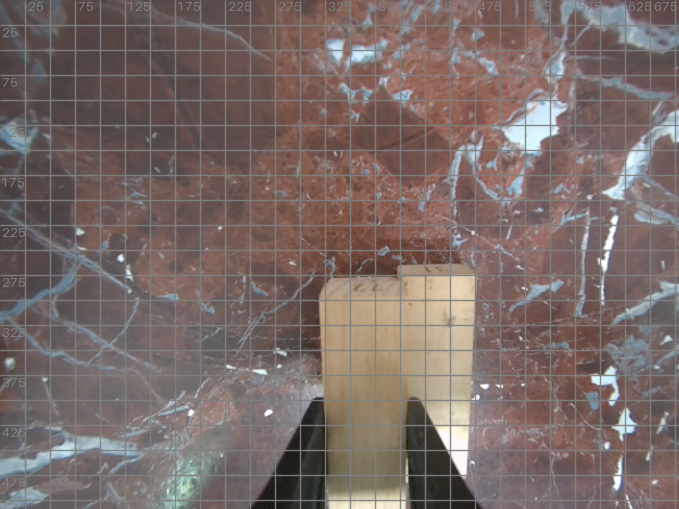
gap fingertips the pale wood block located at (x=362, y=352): 2.9cm
